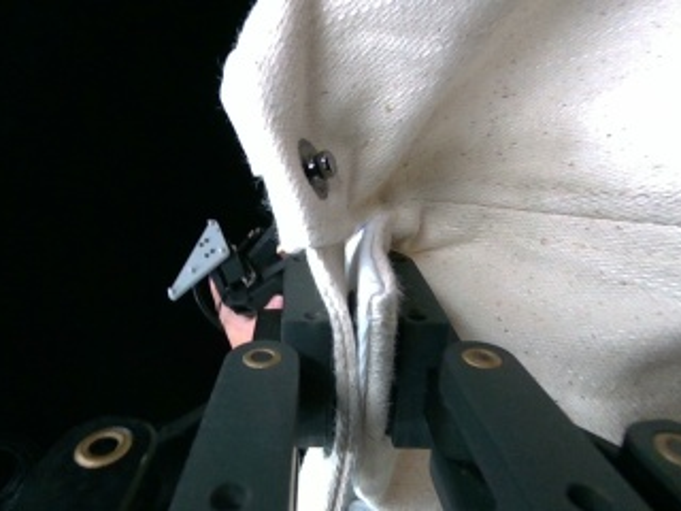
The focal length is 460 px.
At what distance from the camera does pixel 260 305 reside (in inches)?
18.82

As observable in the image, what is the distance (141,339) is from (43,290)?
257 mm

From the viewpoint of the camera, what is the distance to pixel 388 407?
0.084 meters

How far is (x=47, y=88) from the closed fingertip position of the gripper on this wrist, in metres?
1.047

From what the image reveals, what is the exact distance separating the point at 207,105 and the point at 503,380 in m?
1.159

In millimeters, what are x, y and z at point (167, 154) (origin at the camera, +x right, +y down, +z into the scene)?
(-414, -241, 1073)

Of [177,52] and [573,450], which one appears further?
[177,52]

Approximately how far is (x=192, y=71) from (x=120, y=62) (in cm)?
16.3

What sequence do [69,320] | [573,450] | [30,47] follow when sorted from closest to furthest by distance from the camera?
[573,450]
[30,47]
[69,320]

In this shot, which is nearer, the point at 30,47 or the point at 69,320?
the point at 30,47

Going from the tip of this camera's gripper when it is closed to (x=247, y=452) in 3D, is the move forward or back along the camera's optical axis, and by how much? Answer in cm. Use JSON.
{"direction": "back", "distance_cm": 6.0}

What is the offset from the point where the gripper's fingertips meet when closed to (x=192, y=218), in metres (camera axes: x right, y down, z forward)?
(-0.373, -0.100, 1.027)

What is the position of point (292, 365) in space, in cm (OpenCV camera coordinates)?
(-0.7, 1.6, 6.9)

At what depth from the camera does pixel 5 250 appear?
0.912 meters

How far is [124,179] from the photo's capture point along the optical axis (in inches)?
40.46

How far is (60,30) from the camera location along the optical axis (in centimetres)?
89.1

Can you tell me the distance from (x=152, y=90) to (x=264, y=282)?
2.515 ft

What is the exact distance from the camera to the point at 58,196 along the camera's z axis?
0.953m

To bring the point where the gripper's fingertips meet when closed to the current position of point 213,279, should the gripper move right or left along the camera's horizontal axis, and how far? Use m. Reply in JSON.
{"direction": "left", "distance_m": 0.131}

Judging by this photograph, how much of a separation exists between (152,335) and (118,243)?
253 mm

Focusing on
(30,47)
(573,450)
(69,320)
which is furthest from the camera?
(69,320)

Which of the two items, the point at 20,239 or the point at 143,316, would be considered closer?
the point at 20,239

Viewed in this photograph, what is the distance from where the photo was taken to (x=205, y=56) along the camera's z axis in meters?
1.081

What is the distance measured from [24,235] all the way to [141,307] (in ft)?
1.007

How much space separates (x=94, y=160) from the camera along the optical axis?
98.3 centimetres

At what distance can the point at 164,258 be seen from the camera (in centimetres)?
111.9

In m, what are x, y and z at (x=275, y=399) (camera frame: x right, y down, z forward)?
(-0.009, 0.019, 0.062)
